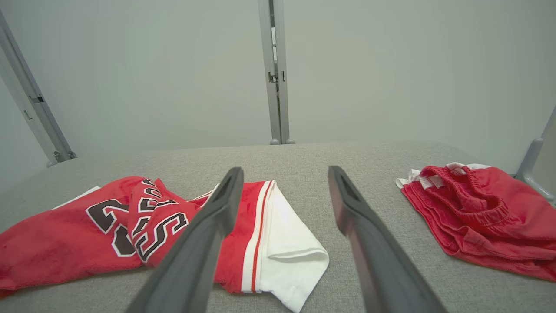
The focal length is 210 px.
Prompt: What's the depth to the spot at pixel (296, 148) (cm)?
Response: approx. 50.0 cm

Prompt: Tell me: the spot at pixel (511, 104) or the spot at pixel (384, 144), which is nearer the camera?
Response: the spot at pixel (384, 144)

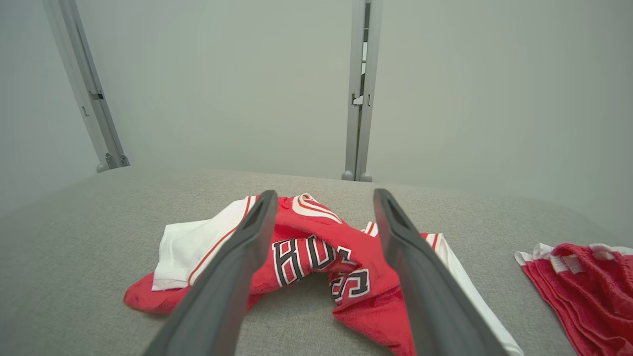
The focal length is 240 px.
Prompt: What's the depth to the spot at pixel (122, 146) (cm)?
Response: approx. 104.6 cm

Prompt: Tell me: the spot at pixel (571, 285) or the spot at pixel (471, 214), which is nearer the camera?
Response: the spot at pixel (571, 285)

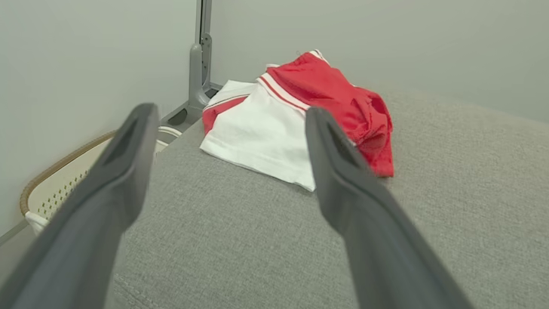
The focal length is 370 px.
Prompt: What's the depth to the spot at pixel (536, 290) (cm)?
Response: approx. 31.0 cm

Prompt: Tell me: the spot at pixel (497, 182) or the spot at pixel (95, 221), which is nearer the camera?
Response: the spot at pixel (95, 221)

